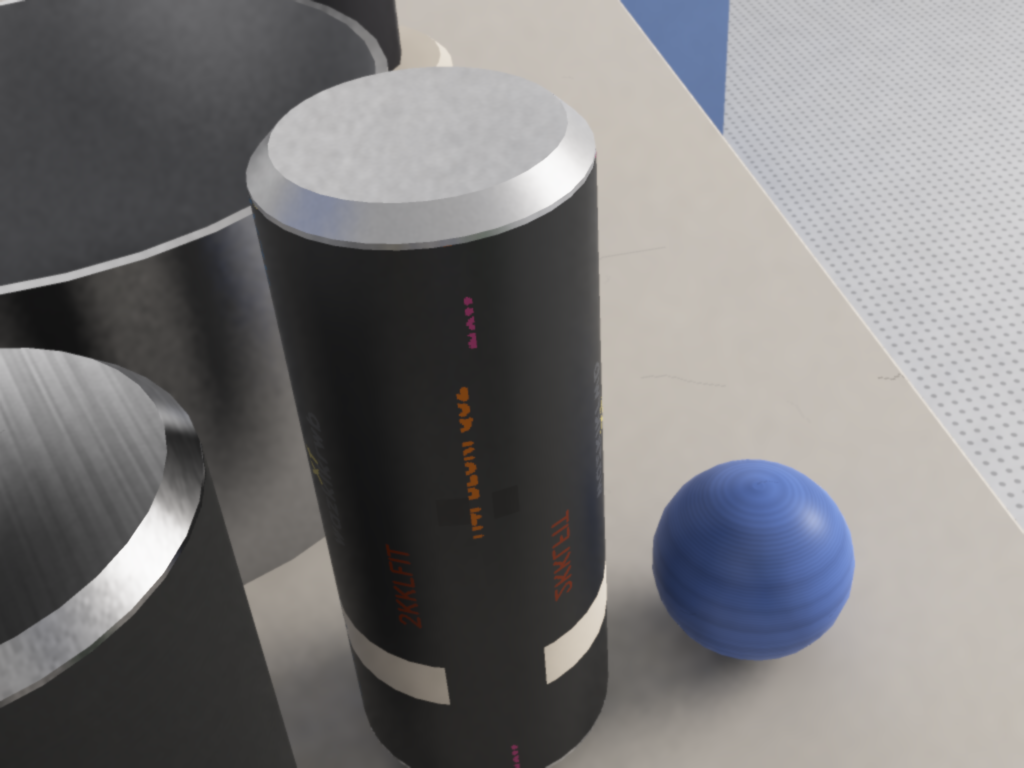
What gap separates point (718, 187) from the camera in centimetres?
43.0

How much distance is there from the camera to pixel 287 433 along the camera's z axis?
27.7 cm

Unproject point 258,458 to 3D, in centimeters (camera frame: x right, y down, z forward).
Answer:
(-5.8, 1.7, 27.4)

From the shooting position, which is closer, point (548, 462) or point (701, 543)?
point (548, 462)

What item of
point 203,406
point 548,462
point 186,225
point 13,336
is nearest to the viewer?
point 548,462

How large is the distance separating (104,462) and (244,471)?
0.11 meters

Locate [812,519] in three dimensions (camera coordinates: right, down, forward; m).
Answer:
(0.061, 0.027, 0.242)

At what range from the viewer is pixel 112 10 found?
0.36 metres

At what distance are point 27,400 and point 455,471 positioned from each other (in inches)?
2.50

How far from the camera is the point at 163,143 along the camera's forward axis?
1.259ft

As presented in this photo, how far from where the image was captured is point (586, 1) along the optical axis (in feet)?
1.91

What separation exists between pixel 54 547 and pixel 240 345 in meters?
0.11

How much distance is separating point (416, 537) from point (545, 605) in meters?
0.03

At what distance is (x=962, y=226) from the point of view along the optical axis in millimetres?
2096

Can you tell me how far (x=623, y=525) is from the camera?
29.9 centimetres

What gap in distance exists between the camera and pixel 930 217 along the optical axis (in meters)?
2.13

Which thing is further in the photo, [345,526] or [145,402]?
[345,526]
